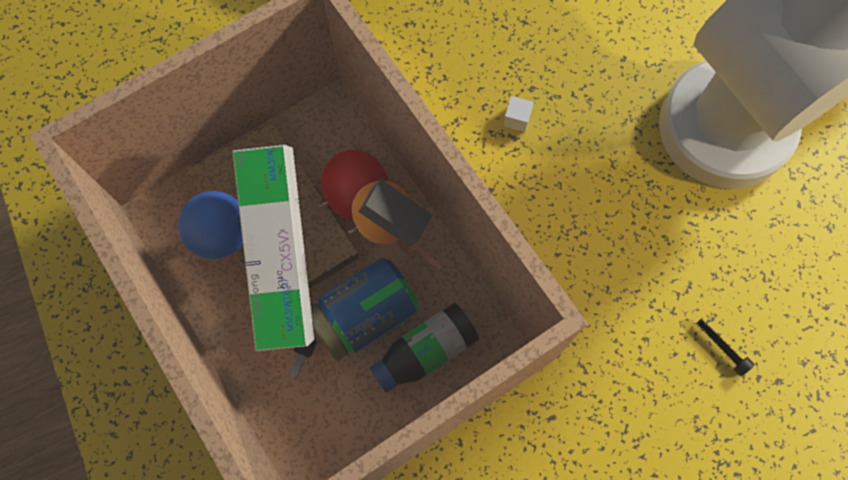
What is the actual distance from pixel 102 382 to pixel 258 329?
0.200 meters

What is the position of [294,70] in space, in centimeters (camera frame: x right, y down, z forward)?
(-13.4, -17.5, 82.8)

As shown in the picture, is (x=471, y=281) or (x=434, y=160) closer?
(x=434, y=160)

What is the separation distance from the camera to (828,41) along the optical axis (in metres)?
0.663

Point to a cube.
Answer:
[518, 114]

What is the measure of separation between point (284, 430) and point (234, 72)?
349 millimetres

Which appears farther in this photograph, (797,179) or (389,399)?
(797,179)

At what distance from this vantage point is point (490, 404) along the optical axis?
2.586 ft

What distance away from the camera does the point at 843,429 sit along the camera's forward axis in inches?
30.66

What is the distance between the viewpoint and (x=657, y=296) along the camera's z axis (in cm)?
82.1

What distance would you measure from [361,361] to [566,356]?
0.672ft

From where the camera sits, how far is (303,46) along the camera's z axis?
801mm

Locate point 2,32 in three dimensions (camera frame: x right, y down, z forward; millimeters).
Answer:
(-484, -238, 921)

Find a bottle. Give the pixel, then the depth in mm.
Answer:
(425, 348), 758 mm

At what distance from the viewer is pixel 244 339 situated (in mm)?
806

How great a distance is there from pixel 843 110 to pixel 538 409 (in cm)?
47.7

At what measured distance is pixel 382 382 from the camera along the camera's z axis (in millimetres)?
757

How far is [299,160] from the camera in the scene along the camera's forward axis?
2.842 feet

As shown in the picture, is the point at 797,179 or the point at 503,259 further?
the point at 797,179
